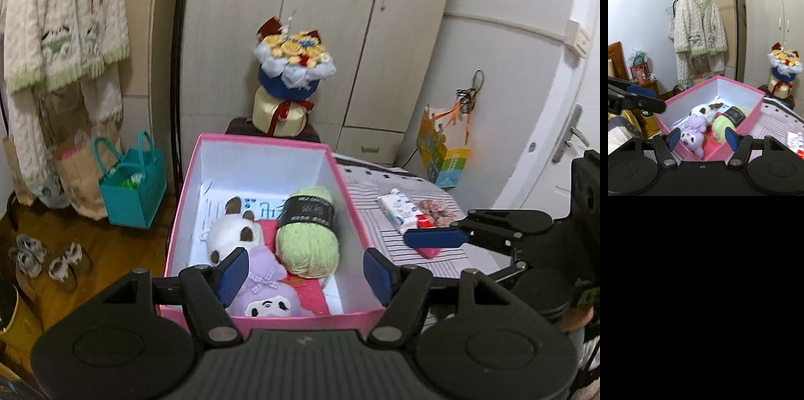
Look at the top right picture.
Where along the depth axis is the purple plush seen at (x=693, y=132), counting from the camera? 29.1 centimetres
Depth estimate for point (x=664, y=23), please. 122.8 centimetres
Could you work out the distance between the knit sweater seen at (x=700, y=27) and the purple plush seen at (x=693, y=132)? 98.8 centimetres
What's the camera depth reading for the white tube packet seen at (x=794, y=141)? 26.0 centimetres
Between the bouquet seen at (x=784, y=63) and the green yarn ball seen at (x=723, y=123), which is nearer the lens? the green yarn ball
